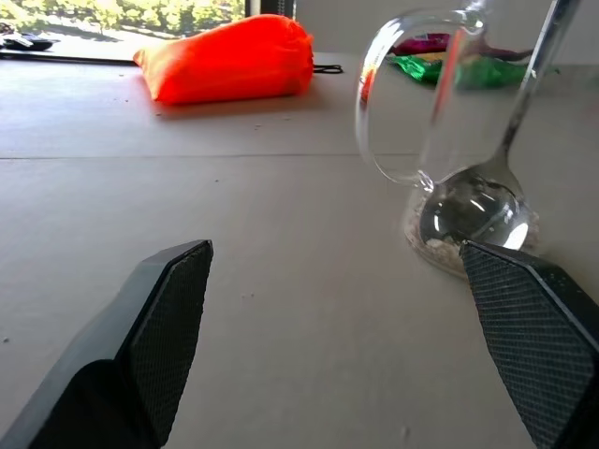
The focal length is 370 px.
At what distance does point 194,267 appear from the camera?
93 millimetres

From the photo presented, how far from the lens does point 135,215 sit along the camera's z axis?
16.4cm

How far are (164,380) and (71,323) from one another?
56 millimetres

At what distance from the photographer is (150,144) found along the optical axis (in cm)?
23.2

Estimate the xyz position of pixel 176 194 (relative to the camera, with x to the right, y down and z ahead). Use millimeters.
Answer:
(-62, -17, 183)

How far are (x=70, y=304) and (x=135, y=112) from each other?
0.658ft

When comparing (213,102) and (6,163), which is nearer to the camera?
(6,163)

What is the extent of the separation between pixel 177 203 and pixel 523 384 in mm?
153

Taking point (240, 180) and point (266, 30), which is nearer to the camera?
point (240, 180)

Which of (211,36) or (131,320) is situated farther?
(211,36)

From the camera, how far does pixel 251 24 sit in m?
0.322

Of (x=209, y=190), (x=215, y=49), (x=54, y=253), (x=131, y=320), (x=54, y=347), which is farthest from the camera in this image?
(x=215, y=49)

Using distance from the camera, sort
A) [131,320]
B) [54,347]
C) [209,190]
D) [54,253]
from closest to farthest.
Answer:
[131,320] → [54,347] → [54,253] → [209,190]

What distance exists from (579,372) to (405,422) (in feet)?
0.166

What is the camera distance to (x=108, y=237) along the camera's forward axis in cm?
15.0

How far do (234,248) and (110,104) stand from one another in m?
0.210

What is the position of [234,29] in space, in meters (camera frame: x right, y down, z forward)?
(-0.058, -0.171, 0.314)

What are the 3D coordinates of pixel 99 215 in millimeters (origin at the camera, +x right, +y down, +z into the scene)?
(-90, -6, 163)

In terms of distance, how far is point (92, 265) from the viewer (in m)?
0.135

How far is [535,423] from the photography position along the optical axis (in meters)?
0.068

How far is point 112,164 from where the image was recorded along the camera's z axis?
205mm

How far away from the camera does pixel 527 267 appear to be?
7.8 cm

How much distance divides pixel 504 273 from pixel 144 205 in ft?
0.494
